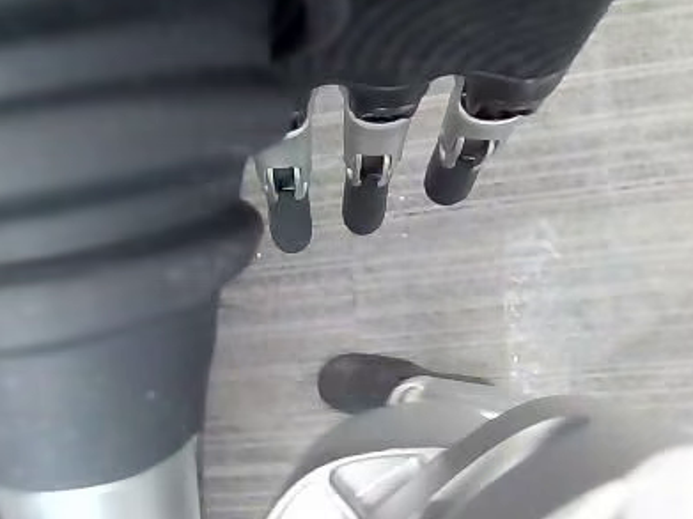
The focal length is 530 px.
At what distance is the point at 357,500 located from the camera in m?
0.14

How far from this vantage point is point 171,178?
52 mm

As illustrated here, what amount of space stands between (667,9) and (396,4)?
69.2 cm

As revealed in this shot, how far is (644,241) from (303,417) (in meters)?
0.41

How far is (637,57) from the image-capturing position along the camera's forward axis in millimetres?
663

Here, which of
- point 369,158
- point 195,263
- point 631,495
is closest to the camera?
point 195,263

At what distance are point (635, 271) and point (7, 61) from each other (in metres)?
0.69

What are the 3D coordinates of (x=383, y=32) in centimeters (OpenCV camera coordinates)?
(0.6, -3.8, 10.1)

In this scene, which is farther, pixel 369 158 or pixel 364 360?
pixel 364 360

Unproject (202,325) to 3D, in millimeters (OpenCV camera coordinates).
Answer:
(-16, 7, 59)

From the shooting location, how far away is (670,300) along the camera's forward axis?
644 millimetres

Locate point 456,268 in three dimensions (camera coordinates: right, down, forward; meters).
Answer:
(0.121, 0.013, 0.638)

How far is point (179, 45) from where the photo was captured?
0.05 metres

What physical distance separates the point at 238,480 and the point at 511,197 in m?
0.45

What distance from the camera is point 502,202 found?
0.65m

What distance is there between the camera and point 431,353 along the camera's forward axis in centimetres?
62.9

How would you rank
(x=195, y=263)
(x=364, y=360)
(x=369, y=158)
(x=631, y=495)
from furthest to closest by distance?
(x=364, y=360) > (x=369, y=158) > (x=631, y=495) > (x=195, y=263)

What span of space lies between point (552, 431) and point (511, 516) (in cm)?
2.0

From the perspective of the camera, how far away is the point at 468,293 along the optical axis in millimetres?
636

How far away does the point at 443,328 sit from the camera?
0.63 meters

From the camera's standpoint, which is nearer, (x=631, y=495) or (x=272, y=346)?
(x=631, y=495)
